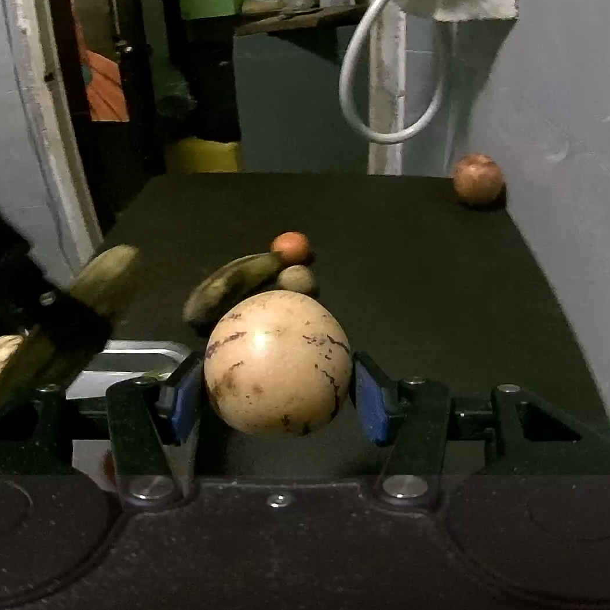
Q: Would a 1.3in slot accommodate the melon widthwise?
A: no
Q: Guess how far the melon is from the lens. [inches] Round it.
A: The camera is 5in from the melon.
